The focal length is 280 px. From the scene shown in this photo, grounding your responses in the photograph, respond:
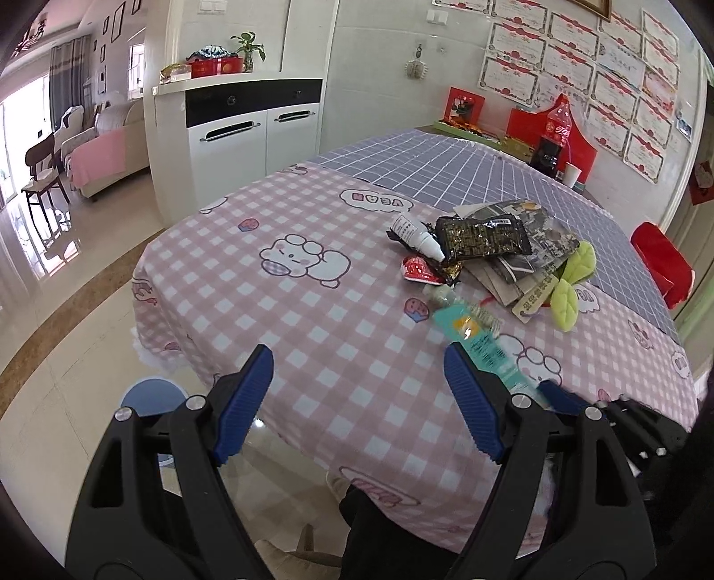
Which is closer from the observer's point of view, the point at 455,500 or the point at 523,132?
the point at 455,500

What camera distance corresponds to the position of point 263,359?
0.104 metres

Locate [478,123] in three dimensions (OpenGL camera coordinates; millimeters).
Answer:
(584, 742, -1114)

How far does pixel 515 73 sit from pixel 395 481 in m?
1.493

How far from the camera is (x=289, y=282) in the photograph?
22.3 cm

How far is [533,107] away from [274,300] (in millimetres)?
1415

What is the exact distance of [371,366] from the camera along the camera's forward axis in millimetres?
176

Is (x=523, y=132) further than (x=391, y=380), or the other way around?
(x=523, y=132)

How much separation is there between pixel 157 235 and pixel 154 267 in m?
1.565

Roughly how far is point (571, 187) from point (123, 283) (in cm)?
210.6

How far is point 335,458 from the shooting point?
0.450 ft

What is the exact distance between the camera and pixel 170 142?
85.5 centimetres

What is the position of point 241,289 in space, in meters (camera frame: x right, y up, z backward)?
(-0.095, -0.012, -0.208)

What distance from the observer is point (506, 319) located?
0.226 m

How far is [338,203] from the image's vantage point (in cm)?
33.8

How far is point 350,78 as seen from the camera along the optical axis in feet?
4.128

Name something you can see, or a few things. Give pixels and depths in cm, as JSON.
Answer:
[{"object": "small white bottle", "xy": [417, 231], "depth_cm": 25.7}, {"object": "white cabinet", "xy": [250, 133], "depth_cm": 105.9}, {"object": "pink checked cloth", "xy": [290, 321], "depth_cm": 19.4}, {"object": "round blue bin", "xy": [152, 397], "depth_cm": 54.8}, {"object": "green leaf toy", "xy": [576, 276], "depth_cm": 20.7}, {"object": "red wrapper", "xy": [420, 269], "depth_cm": 23.7}]

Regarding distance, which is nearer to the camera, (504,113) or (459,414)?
(459,414)
